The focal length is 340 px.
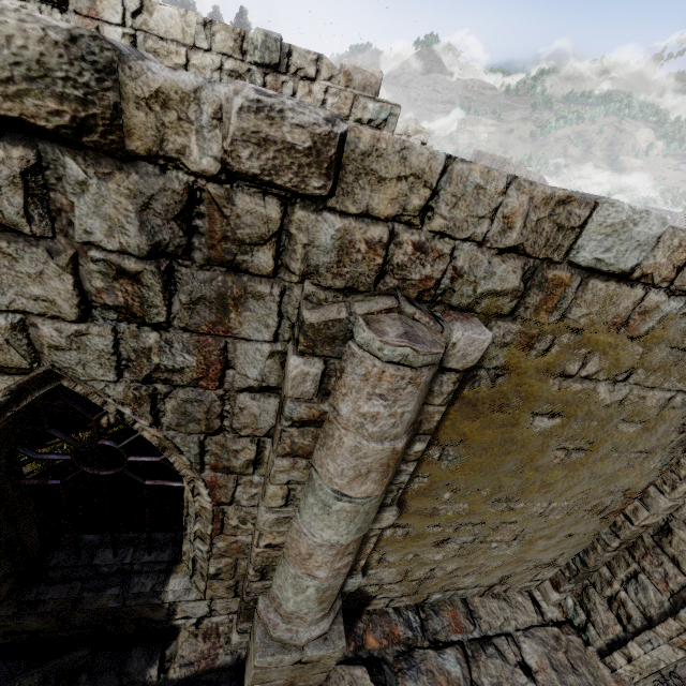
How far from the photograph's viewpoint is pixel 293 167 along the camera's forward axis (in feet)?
5.87

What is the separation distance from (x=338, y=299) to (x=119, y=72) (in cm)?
151

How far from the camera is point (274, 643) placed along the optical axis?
3676 millimetres

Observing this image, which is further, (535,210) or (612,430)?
(612,430)

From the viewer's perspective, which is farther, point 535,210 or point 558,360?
point 558,360

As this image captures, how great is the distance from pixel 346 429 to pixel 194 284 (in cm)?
135

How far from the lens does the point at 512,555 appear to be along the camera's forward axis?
16.9ft

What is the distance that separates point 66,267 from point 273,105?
4.65 ft

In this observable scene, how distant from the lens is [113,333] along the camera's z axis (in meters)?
2.15

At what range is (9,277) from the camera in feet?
6.15

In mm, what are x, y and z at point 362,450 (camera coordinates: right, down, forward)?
(138, 752, 2395)

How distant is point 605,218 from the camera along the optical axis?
7.45ft

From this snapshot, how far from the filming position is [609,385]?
3.34 m

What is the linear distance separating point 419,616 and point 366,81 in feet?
26.9

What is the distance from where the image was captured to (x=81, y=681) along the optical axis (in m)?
3.94

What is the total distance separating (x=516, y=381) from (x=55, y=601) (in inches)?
209

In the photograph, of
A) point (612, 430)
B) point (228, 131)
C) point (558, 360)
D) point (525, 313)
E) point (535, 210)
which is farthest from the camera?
point (612, 430)

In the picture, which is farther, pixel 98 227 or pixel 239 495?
pixel 239 495

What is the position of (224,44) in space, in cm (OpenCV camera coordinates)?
(-156, -394, 453)

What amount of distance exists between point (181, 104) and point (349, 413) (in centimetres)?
190

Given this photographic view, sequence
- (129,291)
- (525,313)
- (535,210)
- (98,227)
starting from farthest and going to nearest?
1. (525,313)
2. (535,210)
3. (129,291)
4. (98,227)

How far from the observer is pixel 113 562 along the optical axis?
396cm

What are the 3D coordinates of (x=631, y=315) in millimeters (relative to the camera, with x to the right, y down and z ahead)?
(2430, -230, 2885)
